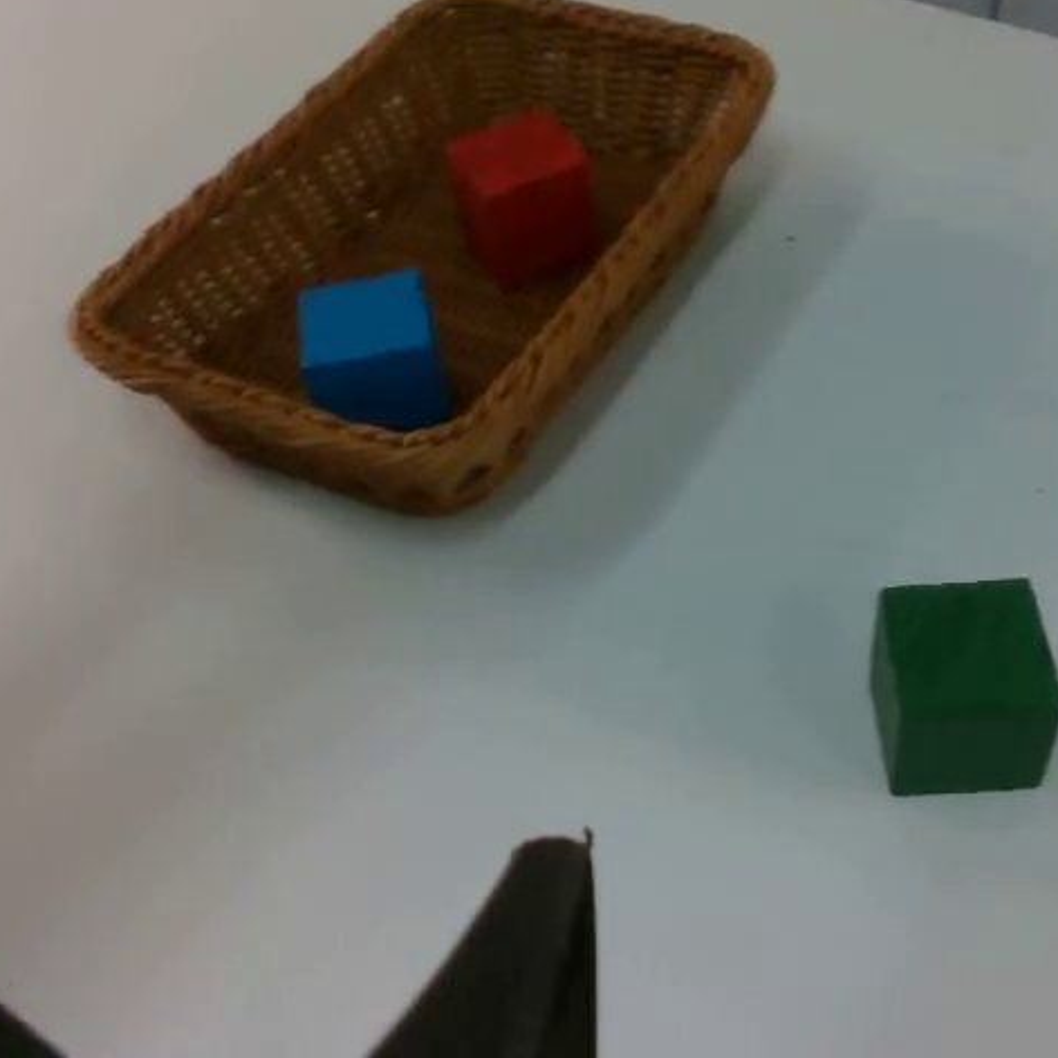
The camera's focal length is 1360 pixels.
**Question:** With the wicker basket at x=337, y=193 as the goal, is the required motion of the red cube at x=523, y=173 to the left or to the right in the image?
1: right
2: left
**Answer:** 2: left

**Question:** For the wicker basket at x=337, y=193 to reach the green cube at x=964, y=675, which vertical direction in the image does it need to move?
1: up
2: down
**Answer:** 2: down

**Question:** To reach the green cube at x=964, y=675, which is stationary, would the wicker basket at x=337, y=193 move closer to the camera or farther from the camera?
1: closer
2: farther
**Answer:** 1: closer

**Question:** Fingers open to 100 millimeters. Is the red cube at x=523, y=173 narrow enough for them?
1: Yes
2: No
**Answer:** 1: Yes

